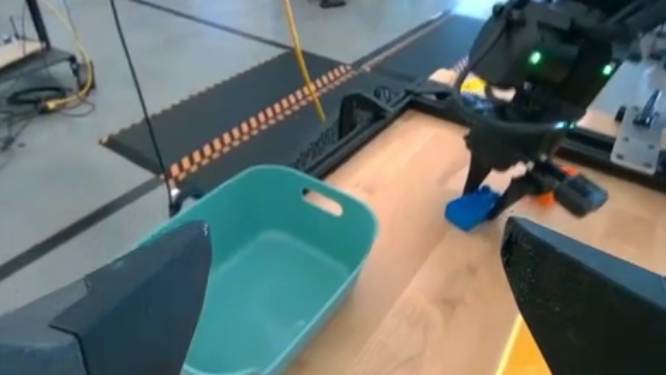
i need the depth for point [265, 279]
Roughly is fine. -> 43 cm
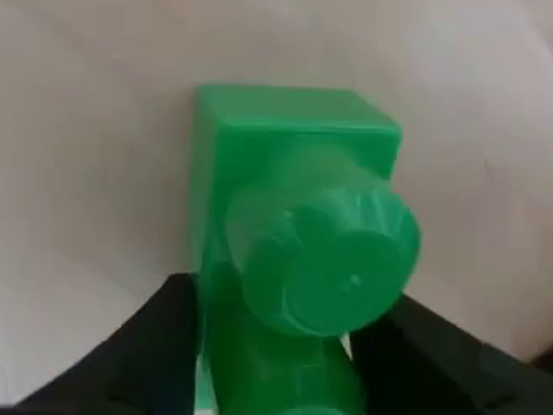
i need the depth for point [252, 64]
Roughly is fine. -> 10 cm
